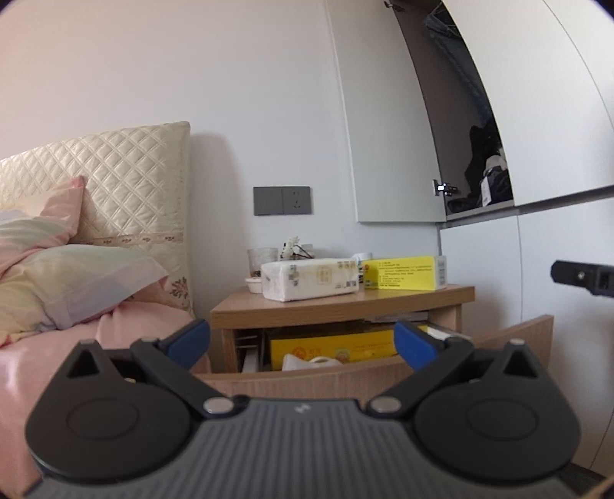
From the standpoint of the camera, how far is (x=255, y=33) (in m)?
0.83

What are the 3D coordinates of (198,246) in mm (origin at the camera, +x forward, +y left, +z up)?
(773, 305, 27)

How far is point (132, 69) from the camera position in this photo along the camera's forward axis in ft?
2.37

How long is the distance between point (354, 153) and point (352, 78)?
31.4 cm

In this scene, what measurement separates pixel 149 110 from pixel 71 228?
1.602 feet

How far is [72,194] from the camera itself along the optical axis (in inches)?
20.93

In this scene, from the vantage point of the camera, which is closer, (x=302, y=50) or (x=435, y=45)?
(x=302, y=50)

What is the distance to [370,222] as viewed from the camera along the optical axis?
0.88m

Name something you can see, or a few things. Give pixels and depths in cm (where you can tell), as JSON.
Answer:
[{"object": "quilted headboard", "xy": [115, 184], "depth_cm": 59.6}, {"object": "white wardrobe", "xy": [537, 115]}, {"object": "long yellow box", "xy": [338, 346], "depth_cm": 42.1}, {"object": "yellow carton", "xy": [403, 273], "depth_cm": 44.8}, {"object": "white tissue pack", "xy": [311, 278], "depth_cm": 42.0}]

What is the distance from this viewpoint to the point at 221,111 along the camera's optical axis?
802 millimetres

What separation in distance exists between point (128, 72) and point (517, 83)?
49.25 inches

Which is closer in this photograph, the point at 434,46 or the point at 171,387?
the point at 171,387

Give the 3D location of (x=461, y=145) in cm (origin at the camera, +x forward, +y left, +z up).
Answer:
(96.8, -63.7, 44.8)

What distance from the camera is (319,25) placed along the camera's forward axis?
2.911 feet

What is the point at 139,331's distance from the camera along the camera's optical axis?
1.115 ft

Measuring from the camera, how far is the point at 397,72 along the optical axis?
3.040 ft

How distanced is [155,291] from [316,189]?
55.2cm

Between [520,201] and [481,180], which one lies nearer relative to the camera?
[520,201]
